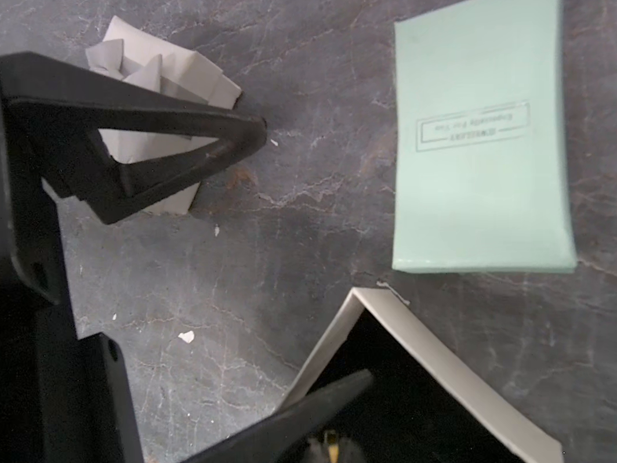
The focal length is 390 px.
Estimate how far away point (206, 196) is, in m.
0.211
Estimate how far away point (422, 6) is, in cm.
16.2
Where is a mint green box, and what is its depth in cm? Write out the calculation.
Location: (482, 191)
Edge pixels: (398, 121), (563, 120)
Apparent size = √((563 - 398)² + (121 - 120)²) = 165 px
Physical size ≈ 4.7 cm
Depth = focal length × physical size / apparent size = 390 × 4.7 / 165 = 11.1 cm
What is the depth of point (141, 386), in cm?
21.8
